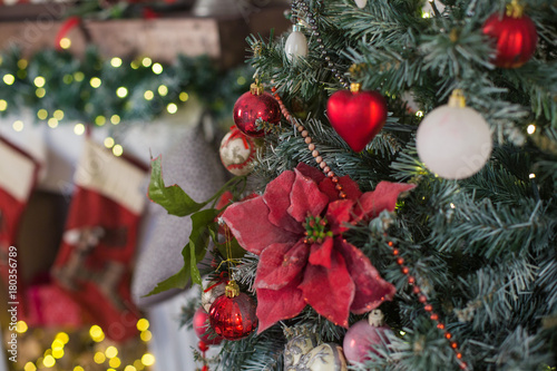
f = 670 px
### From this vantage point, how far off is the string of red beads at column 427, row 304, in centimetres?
66.6 cm

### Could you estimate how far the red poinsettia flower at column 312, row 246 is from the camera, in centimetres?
69.2 cm

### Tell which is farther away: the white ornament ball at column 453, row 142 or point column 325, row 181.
point column 325, row 181

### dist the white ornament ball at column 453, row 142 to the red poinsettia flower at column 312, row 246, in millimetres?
184 mm

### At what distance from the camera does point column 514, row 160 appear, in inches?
31.0 in

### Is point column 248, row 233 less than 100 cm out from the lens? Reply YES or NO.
YES

